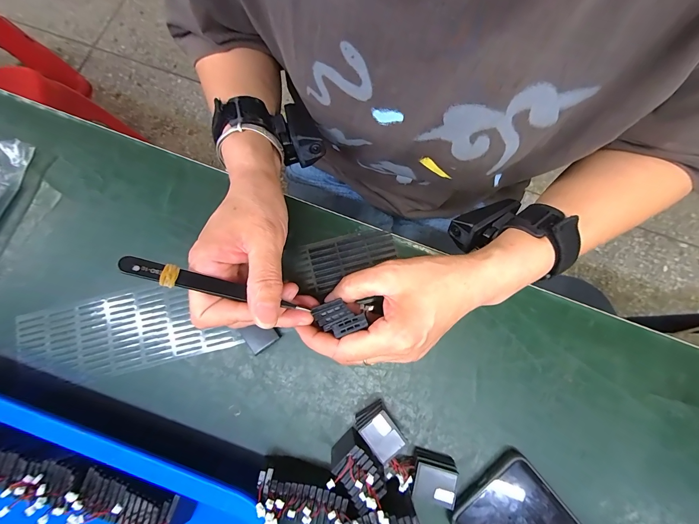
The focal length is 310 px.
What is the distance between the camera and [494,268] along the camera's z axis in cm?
22.9

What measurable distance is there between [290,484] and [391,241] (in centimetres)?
20.5

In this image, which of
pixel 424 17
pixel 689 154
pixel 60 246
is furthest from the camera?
pixel 60 246

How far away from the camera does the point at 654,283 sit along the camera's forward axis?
964 millimetres

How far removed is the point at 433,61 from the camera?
0.211 metres

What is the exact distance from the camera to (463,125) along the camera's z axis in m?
0.244

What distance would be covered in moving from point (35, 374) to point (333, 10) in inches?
14.67

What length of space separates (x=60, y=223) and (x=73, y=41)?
141.5 centimetres

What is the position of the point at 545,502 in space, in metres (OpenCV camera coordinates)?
(0.148, 0.182, 0.238)

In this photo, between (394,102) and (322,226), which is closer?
(394,102)

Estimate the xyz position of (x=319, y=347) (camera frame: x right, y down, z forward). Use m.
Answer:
(-0.021, 0.061, 0.225)

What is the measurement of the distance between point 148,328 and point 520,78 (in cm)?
34.2

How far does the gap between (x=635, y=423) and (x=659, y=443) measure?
22mm

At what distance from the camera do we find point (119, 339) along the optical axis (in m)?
0.272

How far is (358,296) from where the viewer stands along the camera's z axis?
9.41 inches

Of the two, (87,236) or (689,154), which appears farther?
(87,236)

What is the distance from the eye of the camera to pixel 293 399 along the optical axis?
0.263 metres

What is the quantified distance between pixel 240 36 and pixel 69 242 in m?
0.249

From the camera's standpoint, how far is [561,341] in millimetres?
269

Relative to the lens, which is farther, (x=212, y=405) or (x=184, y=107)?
(x=184, y=107)

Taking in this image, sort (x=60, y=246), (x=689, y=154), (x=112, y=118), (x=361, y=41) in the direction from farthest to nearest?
(x=112, y=118) > (x=60, y=246) > (x=689, y=154) > (x=361, y=41)

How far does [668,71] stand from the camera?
0.576ft

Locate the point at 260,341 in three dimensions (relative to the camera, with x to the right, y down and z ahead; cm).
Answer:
(-7.4, 6.7, 26.3)
